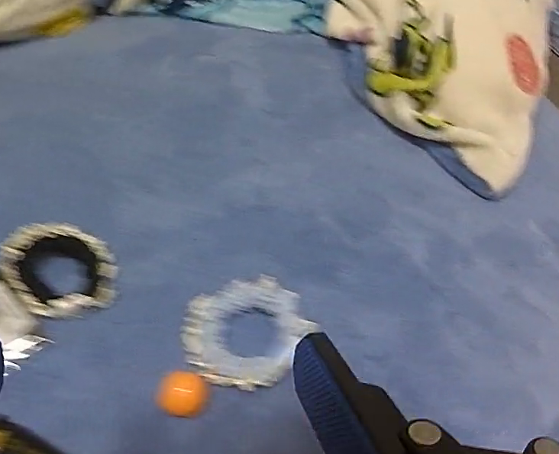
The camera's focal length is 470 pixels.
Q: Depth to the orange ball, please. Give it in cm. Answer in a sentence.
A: Looking through the camera, the orange ball is about 22.0 cm away.
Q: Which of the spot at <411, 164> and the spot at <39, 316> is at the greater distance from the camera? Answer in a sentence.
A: Of the spot at <411, 164> and the spot at <39, 316>, the one farther from the camera is the spot at <411, 164>.
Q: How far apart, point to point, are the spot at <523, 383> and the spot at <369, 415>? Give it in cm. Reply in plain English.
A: Straight-line distance, the spot at <523, 383> to the spot at <369, 415>: 21.0 cm.
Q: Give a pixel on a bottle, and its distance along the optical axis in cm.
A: I can't find the bottle in this picture.
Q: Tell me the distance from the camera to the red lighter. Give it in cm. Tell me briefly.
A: No red lighter in view, so I can't say.
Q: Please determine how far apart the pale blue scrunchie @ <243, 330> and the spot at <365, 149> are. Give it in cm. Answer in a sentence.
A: In the real scene, the pale blue scrunchie @ <243, 330> and the spot at <365, 149> are separated by 18.7 cm, point to point.
